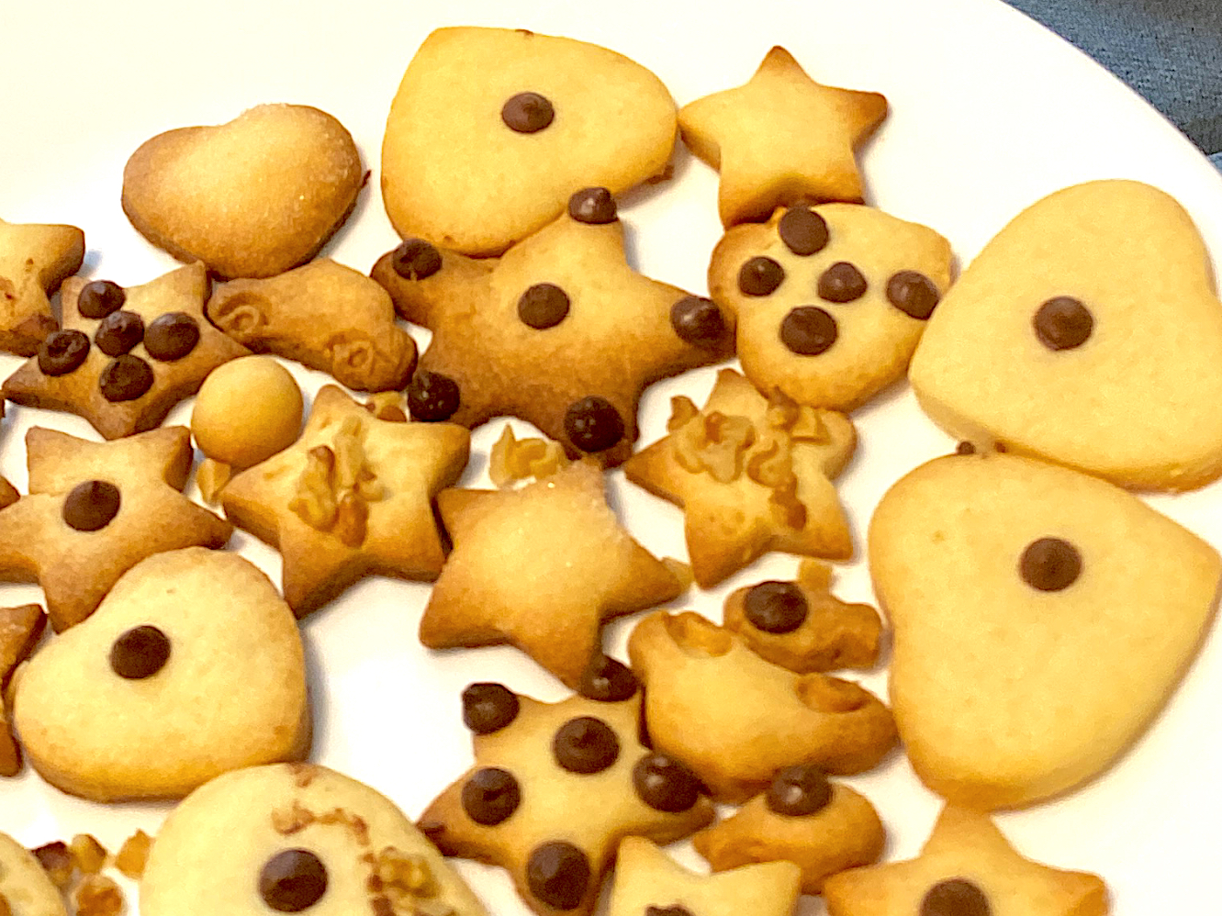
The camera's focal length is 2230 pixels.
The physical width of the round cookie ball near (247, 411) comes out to 0.8 inches.
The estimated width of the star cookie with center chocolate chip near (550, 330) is 2.2 inches.
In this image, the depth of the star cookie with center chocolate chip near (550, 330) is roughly 15.2 inches.
